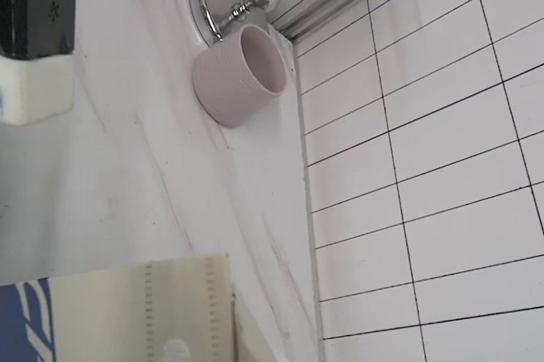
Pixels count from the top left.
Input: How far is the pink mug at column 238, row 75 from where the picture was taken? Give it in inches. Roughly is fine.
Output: approx. 22 in
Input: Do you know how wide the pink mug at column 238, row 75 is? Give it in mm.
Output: approx. 125 mm
